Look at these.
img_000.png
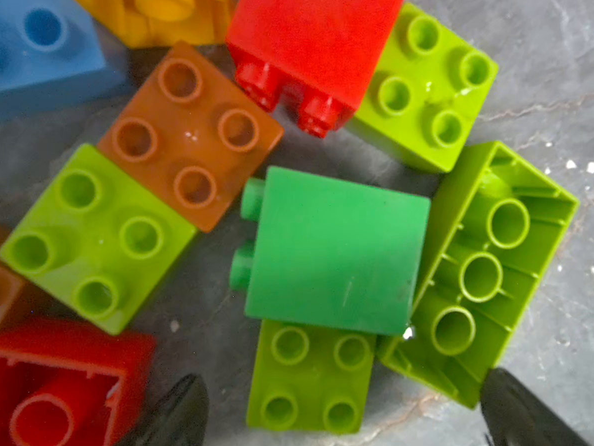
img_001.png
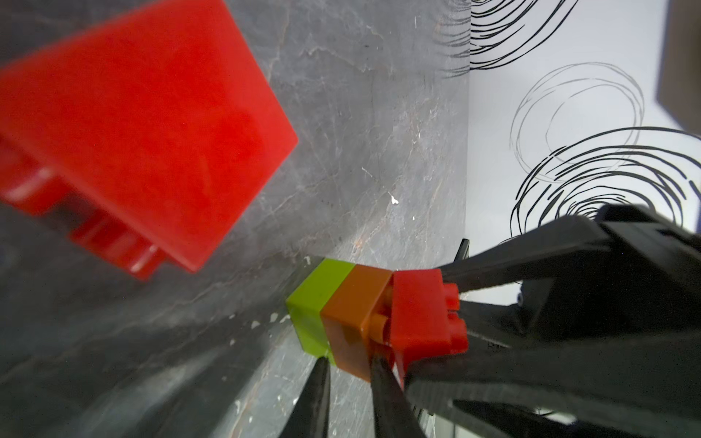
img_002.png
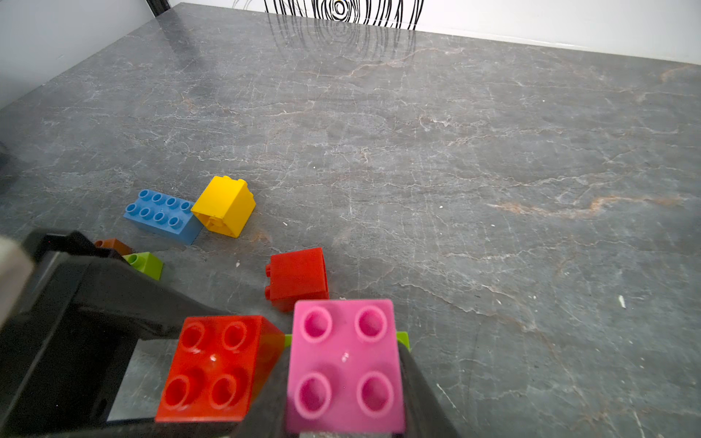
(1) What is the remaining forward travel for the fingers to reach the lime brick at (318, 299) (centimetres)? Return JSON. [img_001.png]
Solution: {"answer_cm": 1.5}
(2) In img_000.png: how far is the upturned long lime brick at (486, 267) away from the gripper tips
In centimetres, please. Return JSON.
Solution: {"answer_cm": 5.3}
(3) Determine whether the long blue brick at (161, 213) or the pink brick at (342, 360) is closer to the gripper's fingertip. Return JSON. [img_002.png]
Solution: {"answer": "pink brick"}
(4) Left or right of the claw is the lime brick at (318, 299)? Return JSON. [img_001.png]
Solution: {"answer": "left"}
